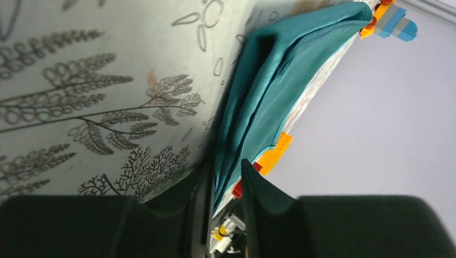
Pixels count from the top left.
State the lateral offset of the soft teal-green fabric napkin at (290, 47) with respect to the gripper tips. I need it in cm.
3.2 cm to the right

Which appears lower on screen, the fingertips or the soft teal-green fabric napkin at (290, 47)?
the fingertips

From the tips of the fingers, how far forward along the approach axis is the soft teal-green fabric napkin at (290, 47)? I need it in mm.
approximately 20 mm

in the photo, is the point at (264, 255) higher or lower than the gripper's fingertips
lower

